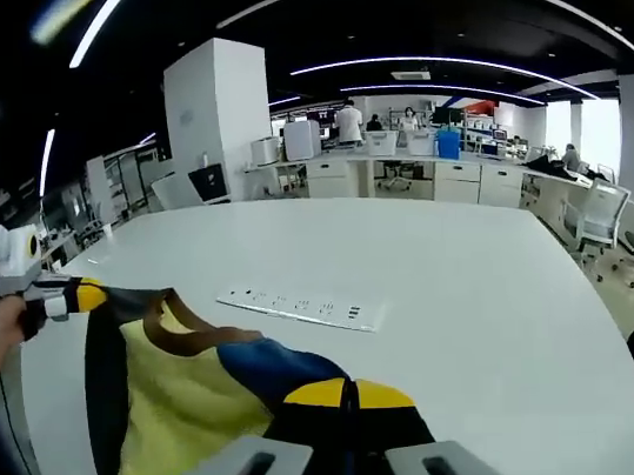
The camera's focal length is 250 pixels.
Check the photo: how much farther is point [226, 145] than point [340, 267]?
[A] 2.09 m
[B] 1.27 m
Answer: [A]
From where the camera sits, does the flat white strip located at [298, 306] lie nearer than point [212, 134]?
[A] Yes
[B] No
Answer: [A]
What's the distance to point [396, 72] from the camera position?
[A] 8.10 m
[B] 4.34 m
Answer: [B]
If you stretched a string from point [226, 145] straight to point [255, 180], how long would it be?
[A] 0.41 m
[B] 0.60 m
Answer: [B]
